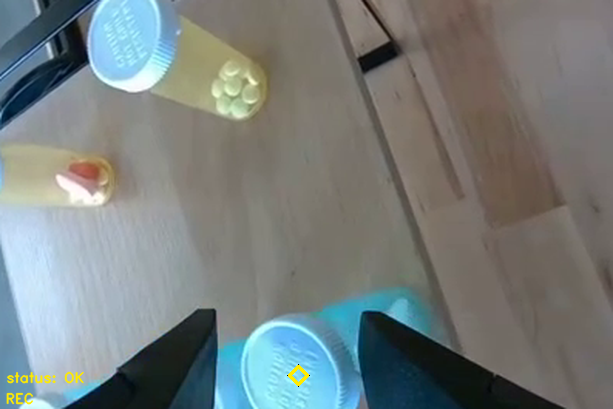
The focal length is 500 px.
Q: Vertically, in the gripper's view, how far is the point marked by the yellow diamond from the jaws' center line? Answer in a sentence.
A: For the arm to point straight at the point marked by the yellow diamond, its up/down shift in the gripper's own frame is 0.3cm down.
